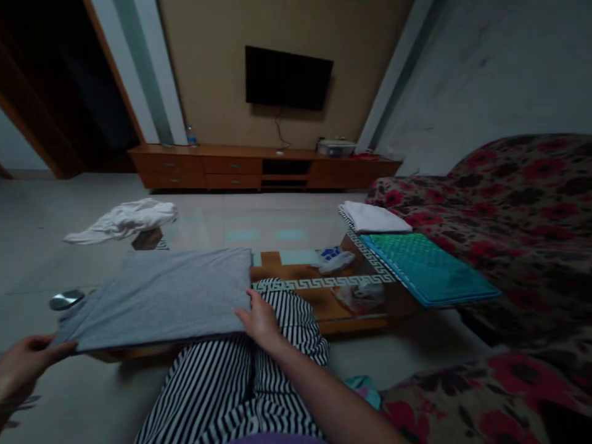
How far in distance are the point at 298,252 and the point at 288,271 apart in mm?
326

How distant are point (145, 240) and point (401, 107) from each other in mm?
2643

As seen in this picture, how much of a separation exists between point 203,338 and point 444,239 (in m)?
1.067

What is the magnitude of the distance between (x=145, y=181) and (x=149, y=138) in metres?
0.517

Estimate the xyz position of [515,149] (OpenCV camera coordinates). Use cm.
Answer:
(120.8, -52.9, 116.5)

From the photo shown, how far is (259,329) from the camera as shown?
31.9 cm

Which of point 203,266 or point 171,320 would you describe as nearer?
point 171,320

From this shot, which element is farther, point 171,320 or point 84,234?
point 84,234

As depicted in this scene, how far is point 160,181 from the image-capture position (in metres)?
1.748

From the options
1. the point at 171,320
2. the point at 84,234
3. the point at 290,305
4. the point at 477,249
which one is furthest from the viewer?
the point at 477,249

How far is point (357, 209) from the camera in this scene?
2.852 feet

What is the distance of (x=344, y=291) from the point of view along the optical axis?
76.3cm

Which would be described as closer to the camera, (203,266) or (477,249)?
(203,266)

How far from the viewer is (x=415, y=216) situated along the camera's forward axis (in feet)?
3.566

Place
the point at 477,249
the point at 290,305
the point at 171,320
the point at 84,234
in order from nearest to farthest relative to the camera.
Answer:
the point at 171,320
the point at 290,305
the point at 84,234
the point at 477,249

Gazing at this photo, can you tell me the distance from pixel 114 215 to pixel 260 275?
0.620 metres

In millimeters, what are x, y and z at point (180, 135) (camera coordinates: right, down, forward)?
(-1052, -1046, 1741)

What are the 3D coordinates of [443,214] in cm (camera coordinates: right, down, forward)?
(79.1, -4.7, 109.5)

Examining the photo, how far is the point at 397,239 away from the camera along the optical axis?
734mm

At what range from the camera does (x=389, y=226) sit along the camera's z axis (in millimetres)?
775

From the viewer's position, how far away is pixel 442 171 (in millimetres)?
1923

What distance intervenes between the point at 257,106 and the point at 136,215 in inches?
71.44

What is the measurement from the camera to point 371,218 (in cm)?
80.1
